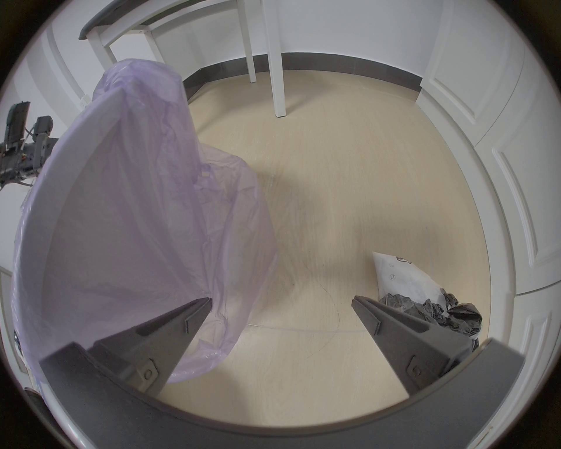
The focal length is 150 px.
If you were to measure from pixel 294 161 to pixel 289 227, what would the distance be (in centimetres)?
14.9

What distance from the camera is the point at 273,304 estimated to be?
8.38 inches

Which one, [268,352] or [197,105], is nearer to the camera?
[268,352]

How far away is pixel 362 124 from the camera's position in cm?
34.4

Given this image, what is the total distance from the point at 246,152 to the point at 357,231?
29.0cm

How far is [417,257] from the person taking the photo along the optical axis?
212mm

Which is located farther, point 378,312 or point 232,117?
point 232,117

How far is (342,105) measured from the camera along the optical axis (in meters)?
0.386

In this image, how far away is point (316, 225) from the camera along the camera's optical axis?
0.252 meters

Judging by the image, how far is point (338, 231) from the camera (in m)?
0.244

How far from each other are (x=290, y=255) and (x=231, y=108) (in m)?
0.516

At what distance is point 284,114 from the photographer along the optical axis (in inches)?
14.50

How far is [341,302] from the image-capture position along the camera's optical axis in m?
0.204

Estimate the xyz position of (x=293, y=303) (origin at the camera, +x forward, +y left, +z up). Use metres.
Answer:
(0.210, -0.020, -0.118)

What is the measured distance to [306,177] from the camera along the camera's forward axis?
0.946 ft

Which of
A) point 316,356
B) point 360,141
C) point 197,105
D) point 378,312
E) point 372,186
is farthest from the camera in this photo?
point 197,105

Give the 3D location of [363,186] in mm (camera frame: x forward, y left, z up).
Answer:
(271, -165, 75)

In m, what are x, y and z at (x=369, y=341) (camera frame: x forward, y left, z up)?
(0.176, -0.137, -0.179)

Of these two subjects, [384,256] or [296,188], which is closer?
[384,256]

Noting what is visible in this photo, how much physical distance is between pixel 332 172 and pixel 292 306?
0.256m

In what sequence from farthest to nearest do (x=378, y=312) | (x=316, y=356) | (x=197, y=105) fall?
(x=197, y=105) > (x=316, y=356) > (x=378, y=312)

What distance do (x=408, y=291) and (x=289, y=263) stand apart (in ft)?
0.558

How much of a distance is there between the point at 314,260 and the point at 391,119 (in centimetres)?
51.4
